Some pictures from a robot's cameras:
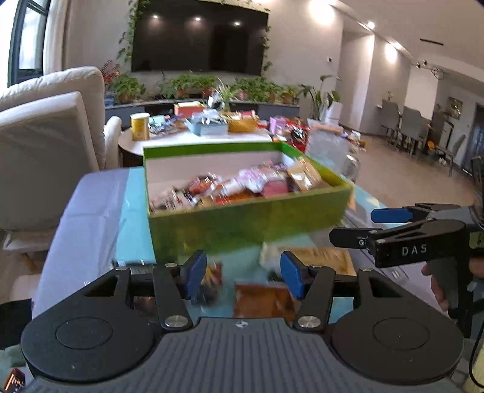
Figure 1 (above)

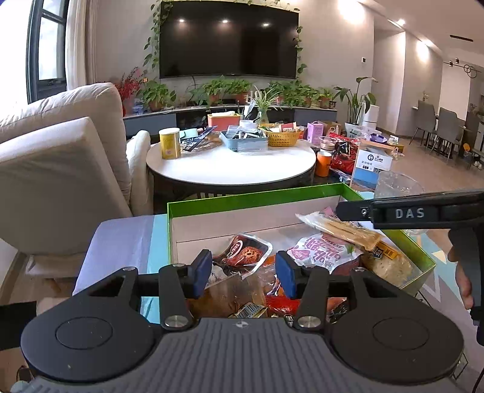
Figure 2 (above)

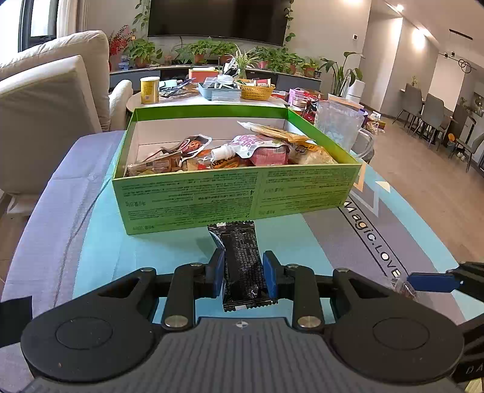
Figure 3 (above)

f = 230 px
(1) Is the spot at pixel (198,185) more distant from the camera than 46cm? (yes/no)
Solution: no
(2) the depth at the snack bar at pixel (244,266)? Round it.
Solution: 15cm
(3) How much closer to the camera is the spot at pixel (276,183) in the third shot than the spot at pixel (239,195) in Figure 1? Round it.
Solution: 8cm
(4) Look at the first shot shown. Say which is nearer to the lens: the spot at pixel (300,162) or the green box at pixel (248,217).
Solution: the green box at pixel (248,217)
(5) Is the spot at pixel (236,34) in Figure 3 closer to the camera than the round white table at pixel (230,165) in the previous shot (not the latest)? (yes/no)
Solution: no
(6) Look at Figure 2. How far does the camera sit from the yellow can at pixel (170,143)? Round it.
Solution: 85cm
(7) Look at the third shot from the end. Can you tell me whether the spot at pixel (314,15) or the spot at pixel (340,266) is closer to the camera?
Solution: the spot at pixel (340,266)
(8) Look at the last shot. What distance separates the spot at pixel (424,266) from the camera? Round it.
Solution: 22cm
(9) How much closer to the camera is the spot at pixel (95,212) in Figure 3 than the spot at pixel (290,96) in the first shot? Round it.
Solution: 246cm
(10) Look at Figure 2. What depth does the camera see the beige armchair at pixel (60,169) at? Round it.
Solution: 36cm
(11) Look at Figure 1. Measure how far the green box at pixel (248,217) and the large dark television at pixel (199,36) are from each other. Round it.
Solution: 256cm
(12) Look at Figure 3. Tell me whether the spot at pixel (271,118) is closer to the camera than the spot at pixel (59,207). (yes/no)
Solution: no
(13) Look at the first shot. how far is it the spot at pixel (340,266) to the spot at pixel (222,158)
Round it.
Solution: 28cm
